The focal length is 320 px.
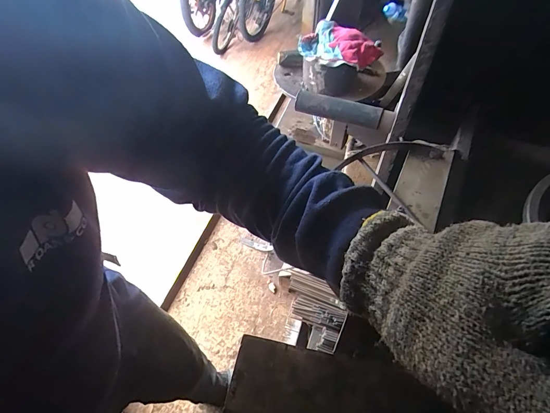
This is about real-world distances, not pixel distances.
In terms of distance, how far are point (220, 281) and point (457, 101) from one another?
3.519ft

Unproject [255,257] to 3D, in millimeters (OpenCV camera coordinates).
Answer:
(-84, 223, 1408)

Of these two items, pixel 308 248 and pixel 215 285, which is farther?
pixel 215 285

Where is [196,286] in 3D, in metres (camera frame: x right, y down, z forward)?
(-0.329, 0.331, 1.335)

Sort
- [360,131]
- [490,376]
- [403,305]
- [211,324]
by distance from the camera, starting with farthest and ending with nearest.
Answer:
[211,324], [360,131], [403,305], [490,376]

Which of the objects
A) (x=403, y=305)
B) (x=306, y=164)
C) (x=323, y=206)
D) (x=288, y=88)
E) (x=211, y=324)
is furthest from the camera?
(x=211, y=324)

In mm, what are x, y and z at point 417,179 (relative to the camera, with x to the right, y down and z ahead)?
(161, -30, 359)

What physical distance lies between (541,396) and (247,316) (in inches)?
47.88

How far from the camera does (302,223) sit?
21.3 cm

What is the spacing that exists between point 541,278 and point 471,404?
0.176 feet

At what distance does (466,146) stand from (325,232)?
303 mm

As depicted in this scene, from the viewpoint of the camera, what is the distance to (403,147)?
0.387 m

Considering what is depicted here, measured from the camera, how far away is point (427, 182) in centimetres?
35.7

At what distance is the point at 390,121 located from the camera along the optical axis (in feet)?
1.591

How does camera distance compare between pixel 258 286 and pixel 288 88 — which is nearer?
pixel 288 88

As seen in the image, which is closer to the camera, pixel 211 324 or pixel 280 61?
pixel 280 61

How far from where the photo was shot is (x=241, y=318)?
124.8 centimetres

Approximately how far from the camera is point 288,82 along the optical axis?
70.8cm

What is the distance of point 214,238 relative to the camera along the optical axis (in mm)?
1464

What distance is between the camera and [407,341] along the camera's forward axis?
14.6cm

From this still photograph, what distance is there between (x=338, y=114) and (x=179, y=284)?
42.86 inches

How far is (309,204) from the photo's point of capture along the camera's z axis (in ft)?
0.692
